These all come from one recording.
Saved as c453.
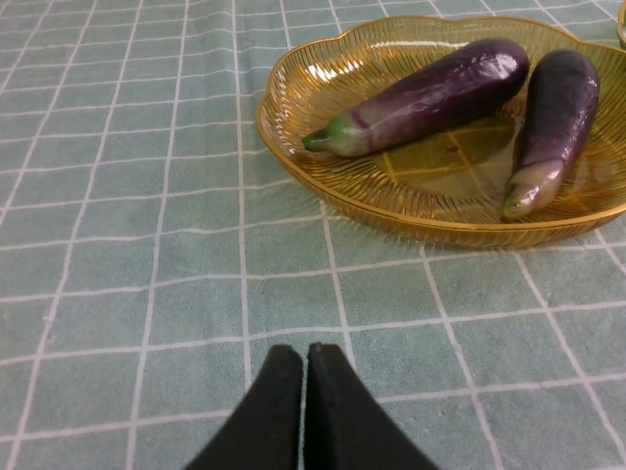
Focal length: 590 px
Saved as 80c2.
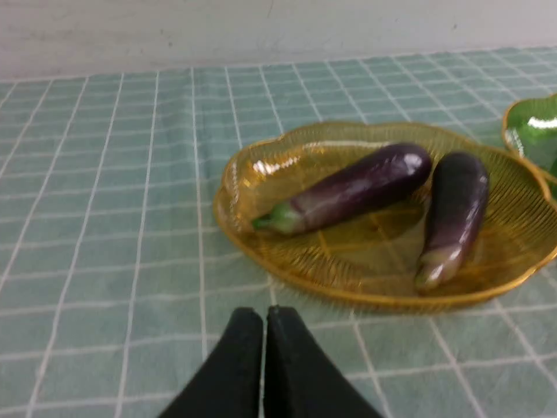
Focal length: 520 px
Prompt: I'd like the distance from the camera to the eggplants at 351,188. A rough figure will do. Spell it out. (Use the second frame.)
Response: Forty-one centimetres.

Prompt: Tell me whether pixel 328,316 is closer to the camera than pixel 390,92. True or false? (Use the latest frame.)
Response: True.

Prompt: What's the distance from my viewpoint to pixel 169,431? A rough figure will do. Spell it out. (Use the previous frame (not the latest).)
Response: Twenty-four centimetres.

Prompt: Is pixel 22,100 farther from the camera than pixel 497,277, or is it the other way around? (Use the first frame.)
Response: Pixel 22,100.

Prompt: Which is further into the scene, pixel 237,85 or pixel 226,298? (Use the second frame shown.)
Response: Pixel 237,85.

